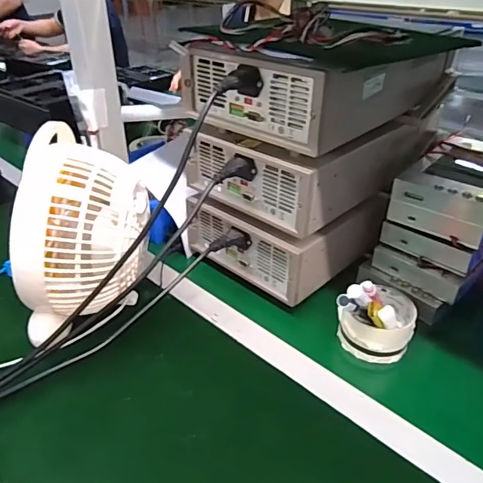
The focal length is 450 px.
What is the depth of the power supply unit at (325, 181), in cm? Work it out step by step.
Edge pixels: (188, 165), (420, 155)
Physical size: about 34.5 cm
Apparent size = sqrt((420 - 188)^2 + (165 - 155)^2) = 232 px
Depth = focal length * physical size / apparent size = 450 * 34.5 / 232 = 66.9 cm
